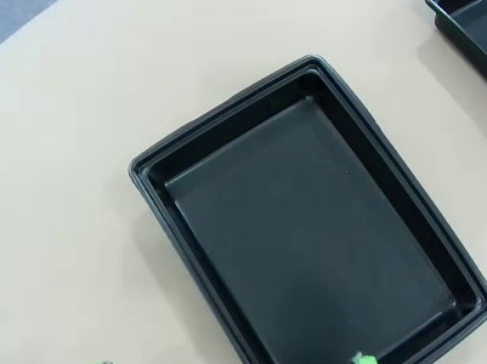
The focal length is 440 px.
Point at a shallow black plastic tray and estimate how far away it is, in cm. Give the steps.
Position in the image: (322, 259)
Opposite edges: (213, 306), (413, 179)
Apparent span = √((413 - 213)² + (306 - 179)²) = 237 px
Physical span ≈ 13.4 cm
Depth = focal length × physical span / apparent span = 440 × 13.4 / 237 = 24.9 cm
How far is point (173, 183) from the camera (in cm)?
27.8
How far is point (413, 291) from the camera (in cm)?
24.9
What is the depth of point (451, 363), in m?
0.241
